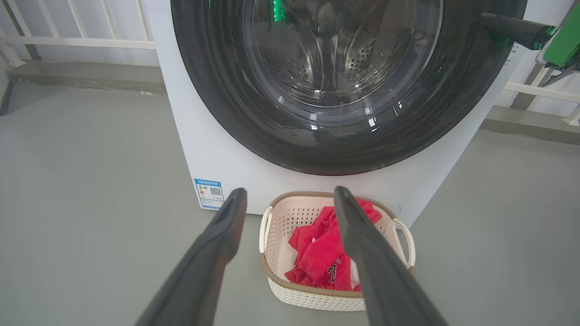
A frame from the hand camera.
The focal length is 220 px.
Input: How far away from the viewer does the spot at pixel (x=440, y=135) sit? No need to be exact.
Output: around 392 mm
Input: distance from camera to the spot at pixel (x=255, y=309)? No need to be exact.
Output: around 446 mm
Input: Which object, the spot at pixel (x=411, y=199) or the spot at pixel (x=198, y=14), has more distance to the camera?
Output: the spot at pixel (x=411, y=199)
